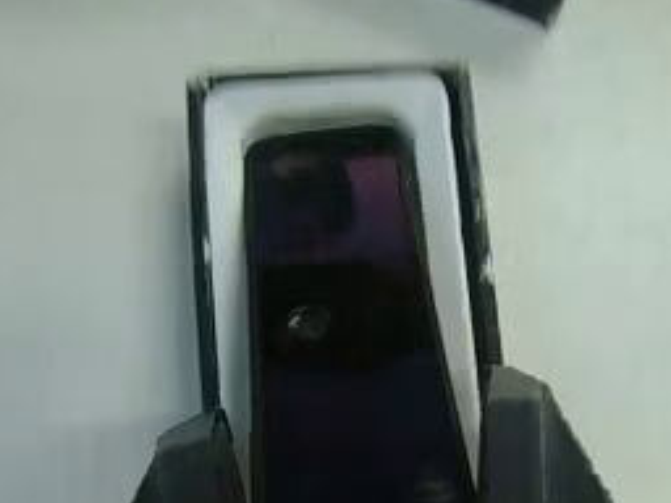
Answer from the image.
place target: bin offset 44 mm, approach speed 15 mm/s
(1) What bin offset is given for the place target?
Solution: The bin offset is 44 mm.
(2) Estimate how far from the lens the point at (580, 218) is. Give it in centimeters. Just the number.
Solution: 16.4
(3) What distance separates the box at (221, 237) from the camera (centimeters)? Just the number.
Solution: 13.0
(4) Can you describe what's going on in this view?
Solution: An open box with dark outer sides and a white inner tray sits on a pale surface, with a dark, glossy, phone-like object lying in it. Two dark gripper fingers reach in from the bottom edge, and part of another dark-edged item shows at the top right.
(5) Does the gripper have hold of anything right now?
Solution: I can't tell for sure: its fingers are on either side of the open box at the bottom, but whether they're touching it isn't clear.
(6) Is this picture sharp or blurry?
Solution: It's quite blurry, with soft edges and little fine detail.
